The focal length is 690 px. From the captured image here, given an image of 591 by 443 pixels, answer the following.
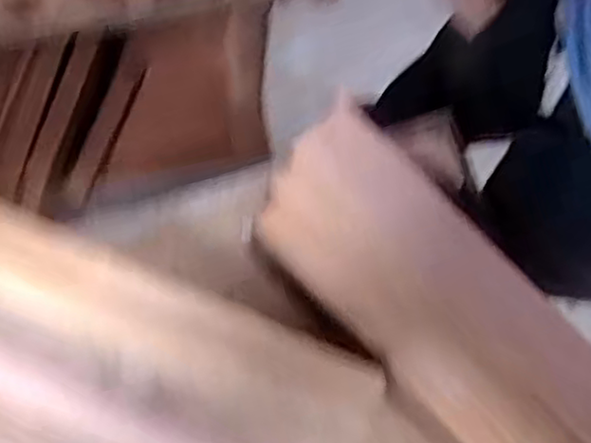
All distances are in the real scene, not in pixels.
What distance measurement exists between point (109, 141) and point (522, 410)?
0.792m

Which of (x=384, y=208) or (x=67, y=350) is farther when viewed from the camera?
(x=384, y=208)

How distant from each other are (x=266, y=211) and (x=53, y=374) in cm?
19.6

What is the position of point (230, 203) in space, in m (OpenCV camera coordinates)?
(-0.059, -0.015, 0.603)

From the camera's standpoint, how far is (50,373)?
1.476ft

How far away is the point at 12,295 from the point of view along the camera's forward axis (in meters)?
0.458

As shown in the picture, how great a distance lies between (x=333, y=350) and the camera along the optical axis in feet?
1.560

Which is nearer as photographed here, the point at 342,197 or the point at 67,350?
the point at 67,350

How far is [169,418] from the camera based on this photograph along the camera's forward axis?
1.479 ft

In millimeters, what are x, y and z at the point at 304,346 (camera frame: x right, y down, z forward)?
(6, 87, 474)

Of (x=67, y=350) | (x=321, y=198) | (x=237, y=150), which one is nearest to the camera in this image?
(x=67, y=350)

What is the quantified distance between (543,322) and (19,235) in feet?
1.274

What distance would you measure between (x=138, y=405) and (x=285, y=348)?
10.7 centimetres

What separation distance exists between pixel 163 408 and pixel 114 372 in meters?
0.042

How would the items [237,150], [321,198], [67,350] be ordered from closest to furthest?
[67,350] < [321,198] < [237,150]

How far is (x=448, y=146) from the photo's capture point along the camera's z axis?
60.9 centimetres

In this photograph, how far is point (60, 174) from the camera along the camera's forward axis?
1072 millimetres

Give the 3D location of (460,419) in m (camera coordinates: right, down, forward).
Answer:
(0.118, 0.143, 0.500)

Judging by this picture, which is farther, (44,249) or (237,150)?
(237,150)

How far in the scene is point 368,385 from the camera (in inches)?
18.37

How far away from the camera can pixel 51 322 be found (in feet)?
1.504

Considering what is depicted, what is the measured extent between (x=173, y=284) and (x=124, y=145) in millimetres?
666

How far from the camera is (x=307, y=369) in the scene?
0.469m
